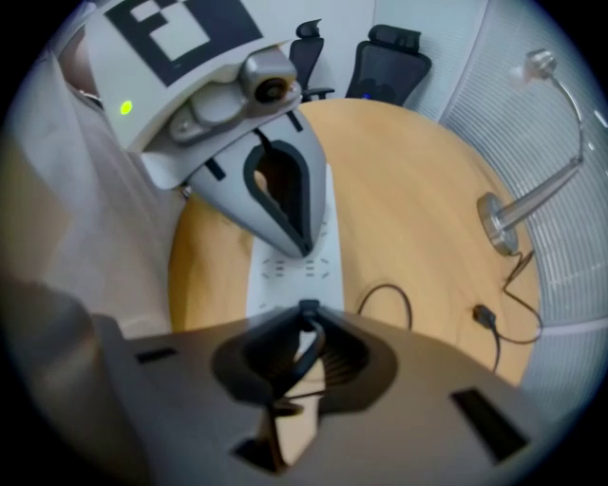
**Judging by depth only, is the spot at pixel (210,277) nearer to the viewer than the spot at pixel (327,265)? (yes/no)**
No

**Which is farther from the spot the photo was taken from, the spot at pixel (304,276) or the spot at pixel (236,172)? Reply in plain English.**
In this photo, of the spot at pixel (304,276) and the spot at pixel (236,172), the more distant one is the spot at pixel (304,276).

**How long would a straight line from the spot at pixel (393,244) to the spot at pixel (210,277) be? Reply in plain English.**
The 3D distance between the spot at pixel (393,244) and the spot at pixel (210,277) comes to 251 mm.

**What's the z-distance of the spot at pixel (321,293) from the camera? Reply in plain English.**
The distance between the lens and the spot at pixel (321,293) is 128 mm.

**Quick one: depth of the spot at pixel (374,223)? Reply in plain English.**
Looking through the camera, the spot at pixel (374,223) is about 183 mm away.

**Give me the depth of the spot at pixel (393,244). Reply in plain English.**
The spot at pixel (393,244) is at a depth of 172 mm.

